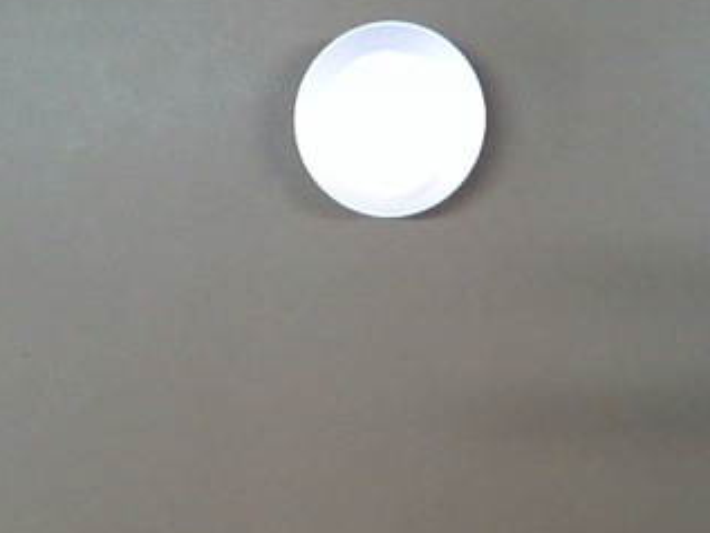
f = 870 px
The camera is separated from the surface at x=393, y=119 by 59.7 cm.
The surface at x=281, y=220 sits 61.1 cm from the camera.
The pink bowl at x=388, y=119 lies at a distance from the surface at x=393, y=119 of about 0.3 cm.
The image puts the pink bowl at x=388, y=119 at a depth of 59.7 cm.
